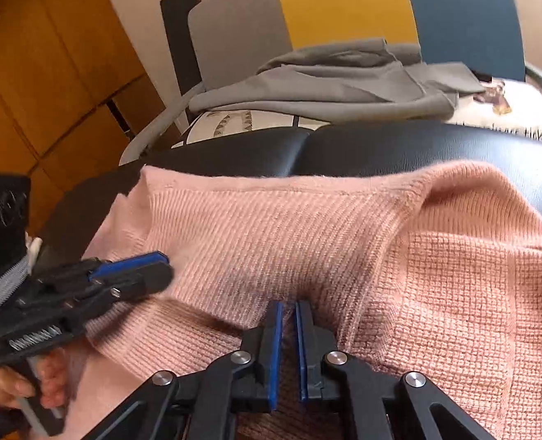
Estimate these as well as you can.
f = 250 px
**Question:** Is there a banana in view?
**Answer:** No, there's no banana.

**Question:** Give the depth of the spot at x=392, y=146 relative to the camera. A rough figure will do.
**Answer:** 22 centimeters

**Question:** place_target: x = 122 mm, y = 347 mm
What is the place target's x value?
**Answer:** The place target's x value is 122 mm.

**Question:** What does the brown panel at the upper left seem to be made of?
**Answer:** It seems to be made of wood.

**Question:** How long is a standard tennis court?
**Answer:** About 23.8 metres (78 feet).

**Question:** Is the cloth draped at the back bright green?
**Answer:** No, it's grey.

